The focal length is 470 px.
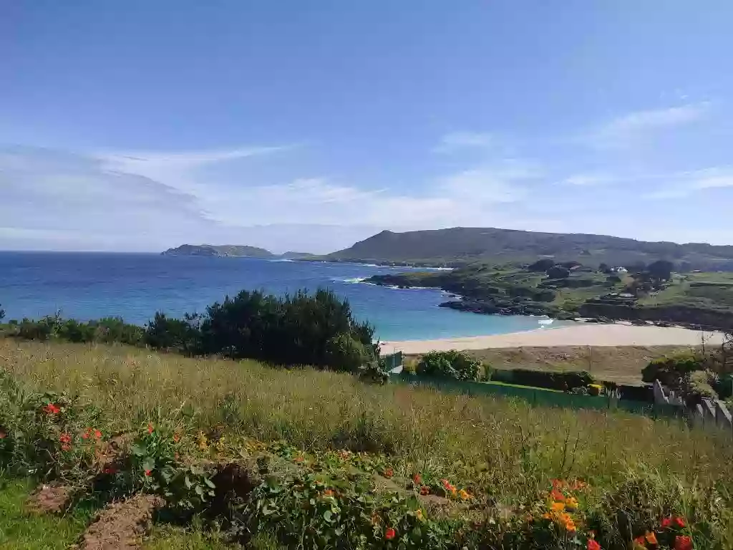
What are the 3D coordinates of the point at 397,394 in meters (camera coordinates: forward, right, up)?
(8.95, 0.59, -2.26)

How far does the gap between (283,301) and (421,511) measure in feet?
60.8

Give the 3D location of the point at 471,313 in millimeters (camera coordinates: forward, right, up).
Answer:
(70375, 15577, -5689)

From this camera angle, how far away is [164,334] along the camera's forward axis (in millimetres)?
20938

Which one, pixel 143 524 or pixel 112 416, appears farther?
pixel 112 416

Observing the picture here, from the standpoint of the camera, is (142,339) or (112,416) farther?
(142,339)

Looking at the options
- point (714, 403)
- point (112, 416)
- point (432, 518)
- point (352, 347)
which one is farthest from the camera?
point (352, 347)

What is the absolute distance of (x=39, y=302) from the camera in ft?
192

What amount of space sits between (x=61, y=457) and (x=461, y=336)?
47244 mm

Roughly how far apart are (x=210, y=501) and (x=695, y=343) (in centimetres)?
5524

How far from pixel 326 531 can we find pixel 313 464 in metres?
1.10

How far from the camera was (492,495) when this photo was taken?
13.4 feet

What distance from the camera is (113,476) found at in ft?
14.4

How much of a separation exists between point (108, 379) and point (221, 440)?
10.9ft

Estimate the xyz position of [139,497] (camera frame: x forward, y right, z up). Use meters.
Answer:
(4.04, -1.93, -1.89)

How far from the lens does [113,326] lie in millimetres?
21531

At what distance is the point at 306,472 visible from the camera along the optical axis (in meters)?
3.98

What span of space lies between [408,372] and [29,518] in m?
15.8

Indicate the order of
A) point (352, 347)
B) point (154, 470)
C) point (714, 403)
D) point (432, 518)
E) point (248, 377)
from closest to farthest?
point (432, 518)
point (154, 470)
point (248, 377)
point (714, 403)
point (352, 347)

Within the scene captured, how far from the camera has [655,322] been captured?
63281mm

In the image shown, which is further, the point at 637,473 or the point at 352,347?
the point at 352,347

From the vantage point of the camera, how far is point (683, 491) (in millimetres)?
3072

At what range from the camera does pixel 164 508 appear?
13.1 ft
